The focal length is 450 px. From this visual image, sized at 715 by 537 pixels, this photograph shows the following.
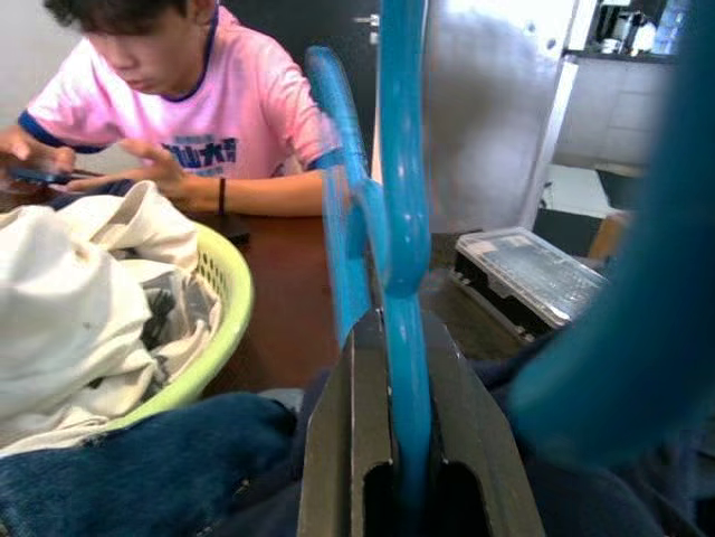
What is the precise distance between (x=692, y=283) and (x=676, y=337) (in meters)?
0.01

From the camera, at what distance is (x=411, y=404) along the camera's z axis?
6.8cm

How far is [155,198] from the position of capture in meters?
0.38

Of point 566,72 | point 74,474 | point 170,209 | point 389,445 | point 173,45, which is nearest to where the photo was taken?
point 389,445

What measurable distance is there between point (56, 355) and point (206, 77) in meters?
0.60

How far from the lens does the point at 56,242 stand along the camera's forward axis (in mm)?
246

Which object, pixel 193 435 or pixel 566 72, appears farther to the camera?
pixel 566 72

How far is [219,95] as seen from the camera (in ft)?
2.39

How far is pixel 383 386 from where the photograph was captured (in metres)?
0.07

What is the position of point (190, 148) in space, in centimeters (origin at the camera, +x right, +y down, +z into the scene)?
(-28.1, -18.7, 77.0)

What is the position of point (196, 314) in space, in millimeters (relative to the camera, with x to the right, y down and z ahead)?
(-115, 41, 326)

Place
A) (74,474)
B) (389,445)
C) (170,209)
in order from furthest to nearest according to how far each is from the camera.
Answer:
(170,209), (74,474), (389,445)

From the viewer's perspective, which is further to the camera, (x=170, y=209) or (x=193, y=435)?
(x=170, y=209)

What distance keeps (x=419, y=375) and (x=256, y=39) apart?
29.76 inches

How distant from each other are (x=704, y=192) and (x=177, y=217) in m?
0.38

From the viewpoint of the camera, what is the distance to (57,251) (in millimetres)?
243

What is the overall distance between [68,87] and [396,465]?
34.86 inches

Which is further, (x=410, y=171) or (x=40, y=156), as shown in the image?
(x=40, y=156)

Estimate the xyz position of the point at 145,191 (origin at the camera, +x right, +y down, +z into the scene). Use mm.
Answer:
(-177, -56, 381)

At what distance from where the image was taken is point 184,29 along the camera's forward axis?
0.62 metres

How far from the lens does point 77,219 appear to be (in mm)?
344

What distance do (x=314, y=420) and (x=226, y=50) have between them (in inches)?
29.72

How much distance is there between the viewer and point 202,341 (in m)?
0.29
